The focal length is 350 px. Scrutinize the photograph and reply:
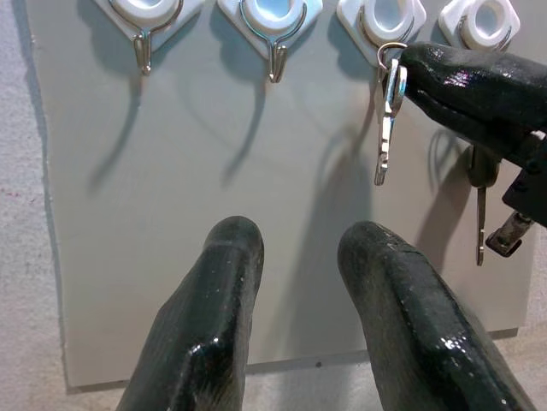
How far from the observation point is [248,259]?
78mm

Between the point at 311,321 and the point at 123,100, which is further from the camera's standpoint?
the point at 311,321

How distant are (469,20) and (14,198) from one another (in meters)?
0.252

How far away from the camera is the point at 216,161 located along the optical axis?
0.176 metres

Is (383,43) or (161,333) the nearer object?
(161,333)

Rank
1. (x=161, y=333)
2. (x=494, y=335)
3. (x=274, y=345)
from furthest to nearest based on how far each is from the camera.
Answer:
(x=494, y=335)
(x=274, y=345)
(x=161, y=333)

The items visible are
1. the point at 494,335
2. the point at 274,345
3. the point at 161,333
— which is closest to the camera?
the point at 161,333

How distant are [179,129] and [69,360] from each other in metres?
0.128

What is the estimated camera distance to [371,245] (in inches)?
3.36

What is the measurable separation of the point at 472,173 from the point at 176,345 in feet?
0.652

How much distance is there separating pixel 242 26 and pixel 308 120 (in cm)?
5.7

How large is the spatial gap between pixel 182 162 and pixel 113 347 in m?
0.101

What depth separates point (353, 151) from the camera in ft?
0.639

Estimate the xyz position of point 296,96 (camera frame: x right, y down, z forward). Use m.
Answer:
(0.010, -0.057, 0.183)

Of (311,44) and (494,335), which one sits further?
(494,335)

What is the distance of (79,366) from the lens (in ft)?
0.573

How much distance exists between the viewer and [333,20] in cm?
18.4

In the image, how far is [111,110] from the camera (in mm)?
158

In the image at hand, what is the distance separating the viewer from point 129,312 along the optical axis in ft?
0.573

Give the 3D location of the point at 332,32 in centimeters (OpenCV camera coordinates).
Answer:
(2.9, -9.1, 18.4)

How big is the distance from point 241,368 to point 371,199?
15.0 cm

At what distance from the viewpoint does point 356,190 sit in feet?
0.648

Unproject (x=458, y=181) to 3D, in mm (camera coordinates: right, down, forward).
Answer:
(111, -14, 213)
